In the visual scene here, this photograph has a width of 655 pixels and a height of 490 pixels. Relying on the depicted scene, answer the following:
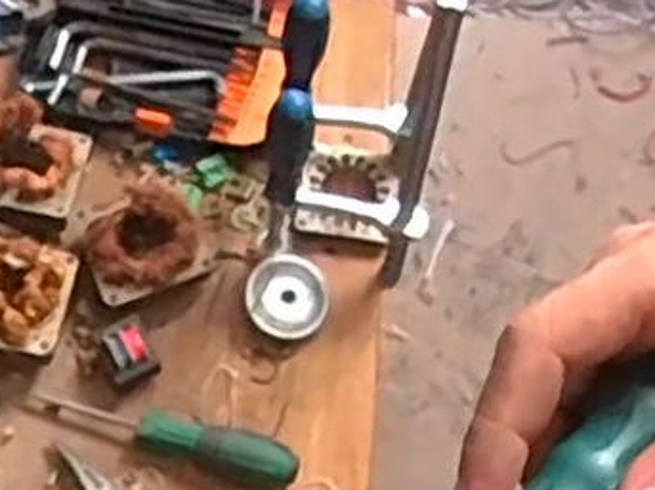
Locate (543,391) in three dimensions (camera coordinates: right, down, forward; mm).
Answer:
(47, 32, 260)

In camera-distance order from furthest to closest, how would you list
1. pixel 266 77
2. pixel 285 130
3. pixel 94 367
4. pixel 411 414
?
pixel 411 414 → pixel 266 77 → pixel 94 367 → pixel 285 130

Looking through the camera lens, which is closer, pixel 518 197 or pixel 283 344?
pixel 283 344

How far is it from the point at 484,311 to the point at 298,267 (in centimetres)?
85.9

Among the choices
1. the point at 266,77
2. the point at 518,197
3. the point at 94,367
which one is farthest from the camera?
the point at 518,197

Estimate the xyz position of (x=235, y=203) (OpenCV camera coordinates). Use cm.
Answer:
(-7.1, -3.3, 93.7)

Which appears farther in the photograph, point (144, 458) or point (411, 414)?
point (411, 414)

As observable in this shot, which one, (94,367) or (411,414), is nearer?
(94,367)

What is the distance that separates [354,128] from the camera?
93.4 cm

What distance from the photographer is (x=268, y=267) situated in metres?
0.88

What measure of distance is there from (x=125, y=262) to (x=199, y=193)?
0.10 meters

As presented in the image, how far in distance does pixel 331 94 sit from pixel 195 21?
128 mm

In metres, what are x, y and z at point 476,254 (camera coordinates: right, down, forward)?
(0.218, 0.014, 1.742)

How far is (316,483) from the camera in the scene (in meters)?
0.85

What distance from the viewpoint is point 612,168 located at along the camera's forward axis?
1.81 meters

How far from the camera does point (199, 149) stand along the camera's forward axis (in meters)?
0.94

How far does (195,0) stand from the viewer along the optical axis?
992 millimetres

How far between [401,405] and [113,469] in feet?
2.75

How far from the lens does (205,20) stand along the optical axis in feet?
3.24

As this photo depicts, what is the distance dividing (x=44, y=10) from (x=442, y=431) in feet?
2.92

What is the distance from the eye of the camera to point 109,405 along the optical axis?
85.7cm

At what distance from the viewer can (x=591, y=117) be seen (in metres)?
1.89

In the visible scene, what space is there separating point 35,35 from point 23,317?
25.7cm
